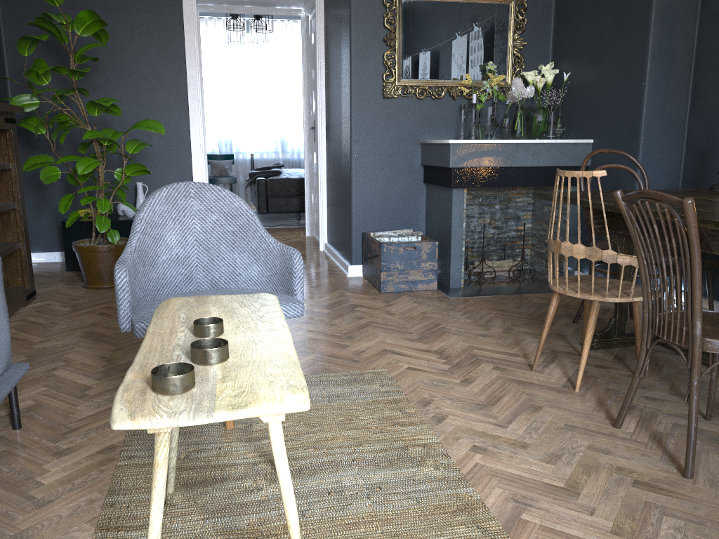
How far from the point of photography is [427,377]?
8.46ft

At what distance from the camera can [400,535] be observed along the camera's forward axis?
1.53 m

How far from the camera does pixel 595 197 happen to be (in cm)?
262

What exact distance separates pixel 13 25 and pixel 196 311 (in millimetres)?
4439

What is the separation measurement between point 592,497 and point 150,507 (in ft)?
3.91

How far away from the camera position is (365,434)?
207cm

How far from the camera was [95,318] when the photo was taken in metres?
3.48

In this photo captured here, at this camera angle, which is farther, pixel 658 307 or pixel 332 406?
pixel 332 406

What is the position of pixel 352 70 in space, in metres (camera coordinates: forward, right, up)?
(4.27, -0.05, 1.43)

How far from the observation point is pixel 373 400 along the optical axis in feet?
7.70

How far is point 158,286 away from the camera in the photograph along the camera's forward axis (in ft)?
7.42

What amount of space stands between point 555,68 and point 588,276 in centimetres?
236

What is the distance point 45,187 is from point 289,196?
284 cm

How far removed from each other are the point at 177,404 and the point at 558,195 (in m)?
2.17

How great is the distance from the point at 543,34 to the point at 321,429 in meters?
3.61

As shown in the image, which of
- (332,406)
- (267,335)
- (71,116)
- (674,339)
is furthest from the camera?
(71,116)

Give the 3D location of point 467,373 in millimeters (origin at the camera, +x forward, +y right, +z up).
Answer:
(2623, 454, -397)

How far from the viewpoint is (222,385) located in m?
1.06

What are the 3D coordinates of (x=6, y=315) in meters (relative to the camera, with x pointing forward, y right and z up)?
(2.01, -1.14, -0.12)

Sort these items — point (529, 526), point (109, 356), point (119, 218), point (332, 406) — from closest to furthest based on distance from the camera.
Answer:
point (529, 526) → point (332, 406) → point (109, 356) → point (119, 218)

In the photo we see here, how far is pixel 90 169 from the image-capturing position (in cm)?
389

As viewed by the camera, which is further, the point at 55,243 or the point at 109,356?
the point at 55,243

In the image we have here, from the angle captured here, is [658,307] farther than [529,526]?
Yes
